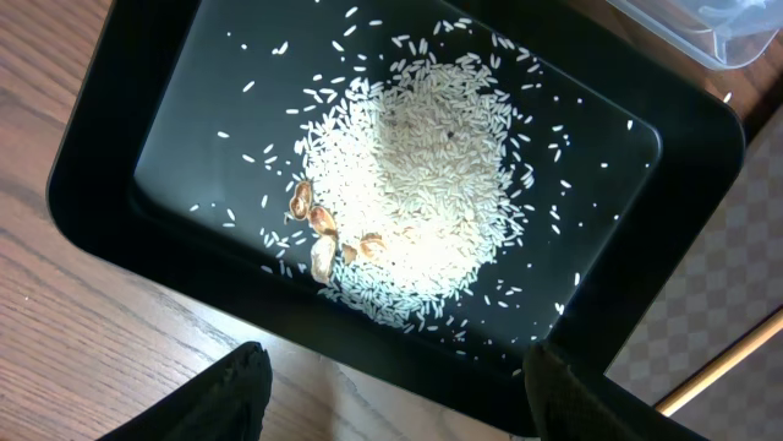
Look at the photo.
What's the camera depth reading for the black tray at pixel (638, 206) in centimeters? About 22.0 cm.
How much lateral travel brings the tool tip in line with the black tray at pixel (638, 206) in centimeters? Right by 13.6 cm.
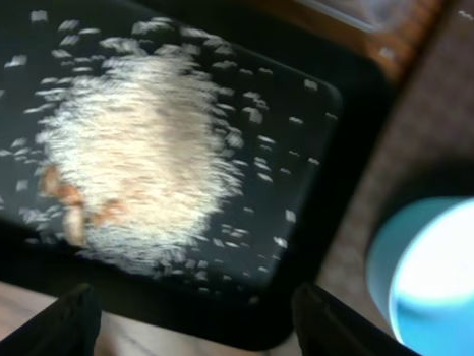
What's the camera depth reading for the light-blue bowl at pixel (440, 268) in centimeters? About 24.8 cm.
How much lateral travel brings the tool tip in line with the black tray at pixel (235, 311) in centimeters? Right by 3.0 cm.
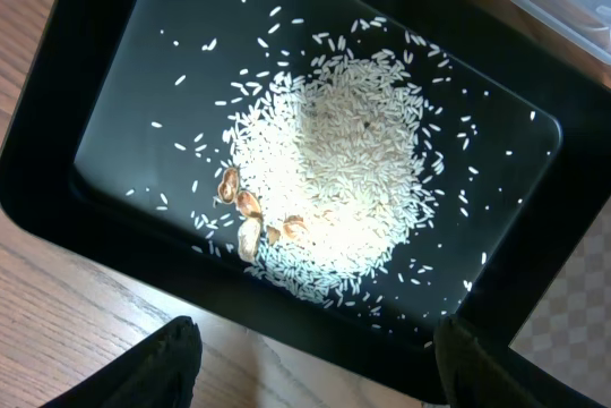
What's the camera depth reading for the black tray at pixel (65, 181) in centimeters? About 20.3 cm.
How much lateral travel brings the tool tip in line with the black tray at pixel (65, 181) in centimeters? Left by 13.9 cm.
